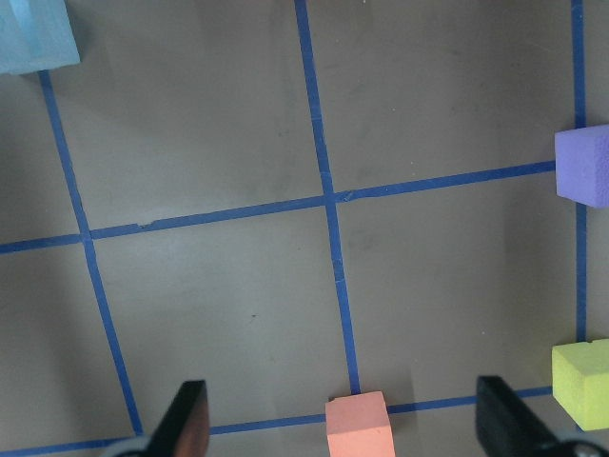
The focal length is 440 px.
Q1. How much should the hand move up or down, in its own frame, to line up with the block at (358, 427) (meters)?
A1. Down: 0.159 m.

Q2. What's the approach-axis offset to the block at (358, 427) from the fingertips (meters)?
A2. 0.244 m.

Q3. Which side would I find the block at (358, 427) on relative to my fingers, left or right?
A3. Right.

